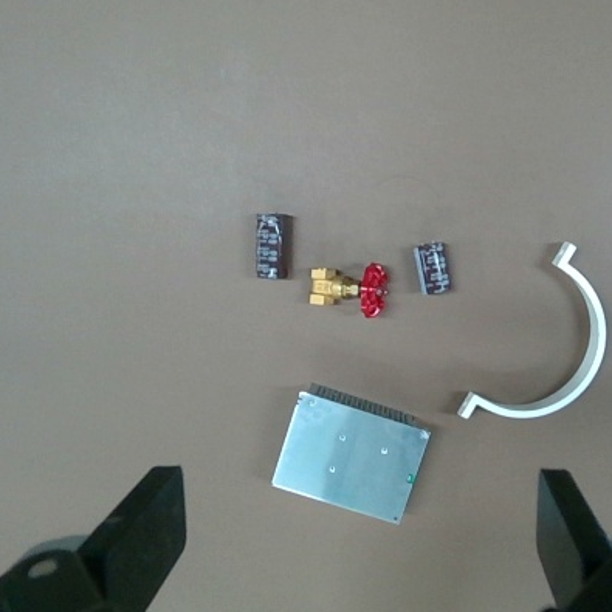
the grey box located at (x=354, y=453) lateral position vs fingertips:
left by 3 cm
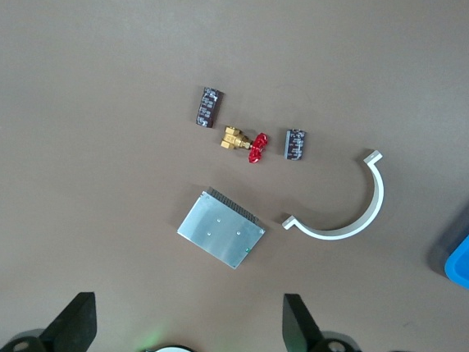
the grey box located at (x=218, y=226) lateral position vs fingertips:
right by 3 cm
